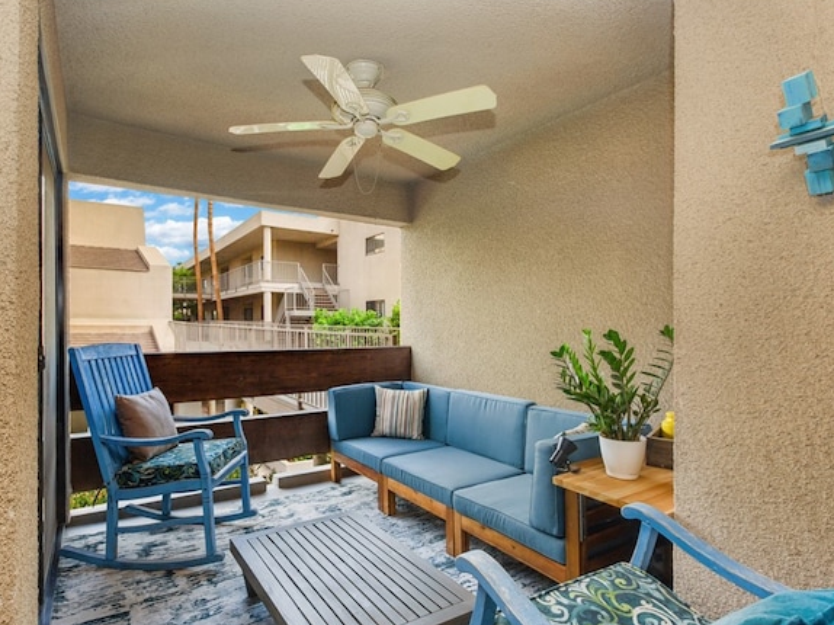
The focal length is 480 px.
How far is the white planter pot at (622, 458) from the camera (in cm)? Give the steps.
Opposite edges: (600, 451), (646, 451)
Actual span ≈ 19.1 cm
Span in the image = 646 − 600 = 46 px
Distance from the camera = focal length × actual span / span in the image = 480 × 19.1 / 46 = 199.3 cm
